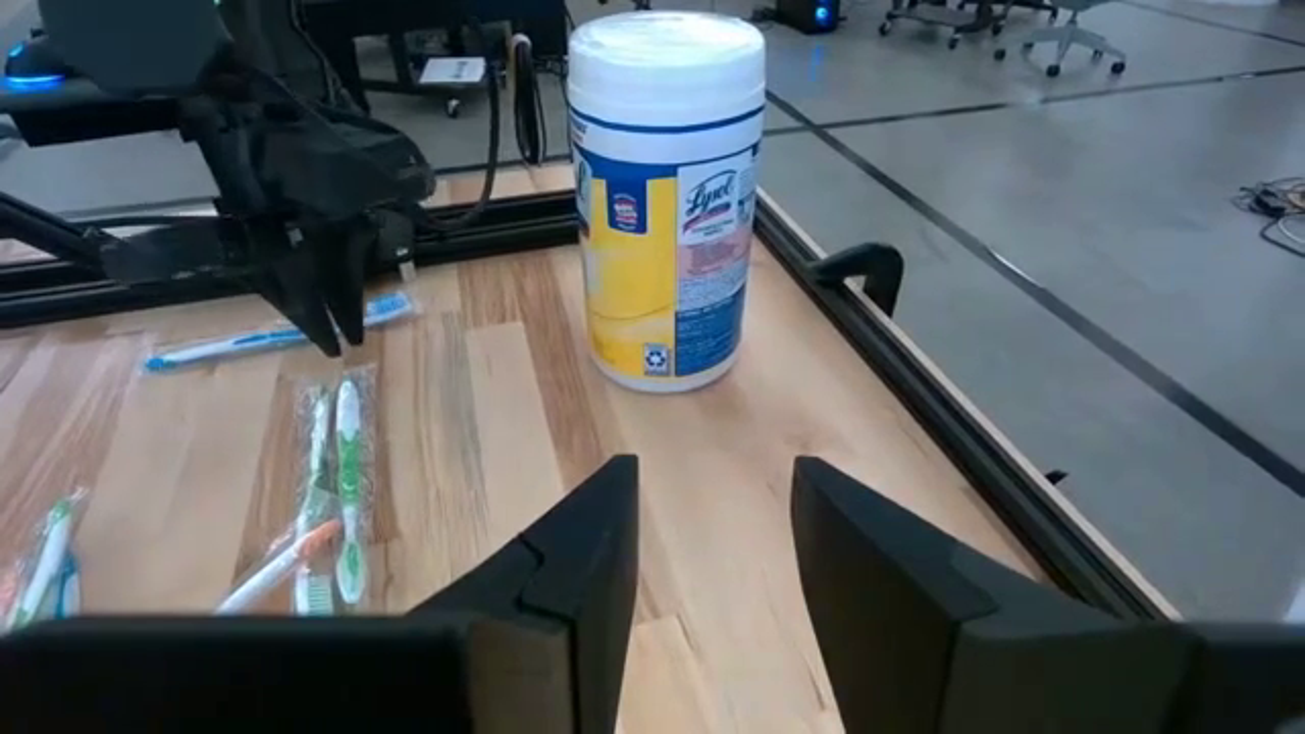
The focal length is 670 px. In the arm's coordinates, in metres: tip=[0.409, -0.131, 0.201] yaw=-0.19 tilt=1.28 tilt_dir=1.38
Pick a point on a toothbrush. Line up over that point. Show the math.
Toothbrush: pixel (351, 567)
Where the gripper would land: below the picture
Offset right in the picture ≈ -0.165 m
Offset up in the picture ≈ 0.131 m
Picture right, in the arm's axes = (cos(yaw), sin(yaw)) = (cos(-0.19), sin(-0.19)) = (0.982, -0.189)
Picture up, in the arm's axes = (-sin(yaw), cos(yaw)) = (0.189, 0.982)
Move = offset right × picture right + offset up × picture up = -0.165 × (0.982, -0.189) + 0.131 × (0.189, 0.982) = (-0.137, 0.160) m
Goal = tip + move = (0.409, -0.131) + (-0.137, 0.160) = (0.272, 0.029) m
Distance to move = √((-0.137)² + 0.160²) = 0.211 m
Lined up already (within 0.02 m)? 0.211 ≥ 0.02, so no
